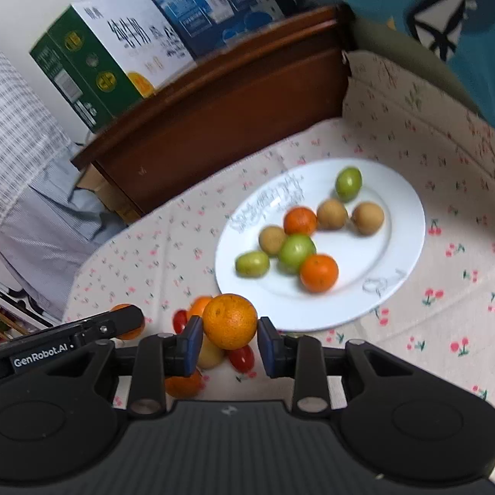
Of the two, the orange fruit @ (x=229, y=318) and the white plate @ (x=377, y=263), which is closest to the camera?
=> orange fruit
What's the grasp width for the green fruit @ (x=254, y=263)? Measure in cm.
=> 3.1
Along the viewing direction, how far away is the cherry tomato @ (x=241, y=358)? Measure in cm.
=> 20.9
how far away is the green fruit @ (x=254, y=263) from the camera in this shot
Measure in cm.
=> 24.8
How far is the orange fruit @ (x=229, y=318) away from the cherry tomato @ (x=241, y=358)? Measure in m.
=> 0.082
